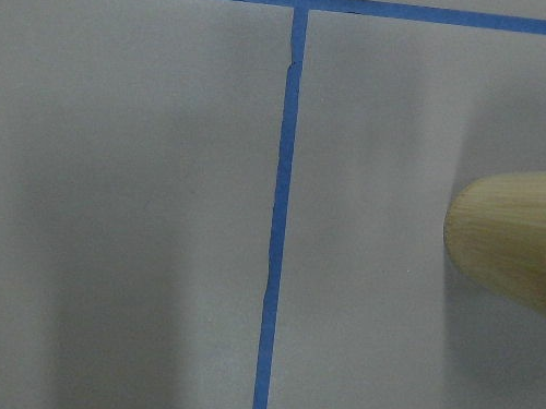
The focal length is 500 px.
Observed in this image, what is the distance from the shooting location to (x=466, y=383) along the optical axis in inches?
14.43

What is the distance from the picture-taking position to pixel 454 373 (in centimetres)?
36.6

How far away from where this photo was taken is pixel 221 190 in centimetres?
35.3

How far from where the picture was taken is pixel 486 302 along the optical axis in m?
0.364

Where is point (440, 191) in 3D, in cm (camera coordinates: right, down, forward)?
(11.9, -0.9, 35.8)

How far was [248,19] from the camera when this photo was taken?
0.347 metres

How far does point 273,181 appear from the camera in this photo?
1.161 ft

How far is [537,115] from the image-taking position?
1.173 ft

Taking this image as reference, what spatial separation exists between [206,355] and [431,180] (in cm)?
20.2

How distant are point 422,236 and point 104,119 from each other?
0.778 ft

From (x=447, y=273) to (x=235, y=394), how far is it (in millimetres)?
174

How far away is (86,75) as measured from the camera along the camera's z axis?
0.345 meters

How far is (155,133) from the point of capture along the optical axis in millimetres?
349

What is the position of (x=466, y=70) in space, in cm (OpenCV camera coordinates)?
(13.6, -9.4, 35.4)

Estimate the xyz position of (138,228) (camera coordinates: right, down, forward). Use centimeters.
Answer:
(-9.4, 1.7, 35.2)

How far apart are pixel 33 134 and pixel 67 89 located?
39 millimetres

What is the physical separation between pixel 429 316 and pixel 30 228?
0.288 meters

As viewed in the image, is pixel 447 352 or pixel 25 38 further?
pixel 447 352

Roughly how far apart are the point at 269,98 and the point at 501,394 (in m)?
0.271
